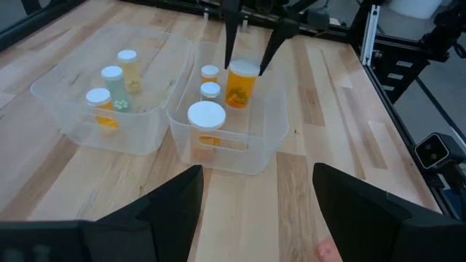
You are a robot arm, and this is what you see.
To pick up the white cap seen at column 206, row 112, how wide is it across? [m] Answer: Approximately 0.04 m
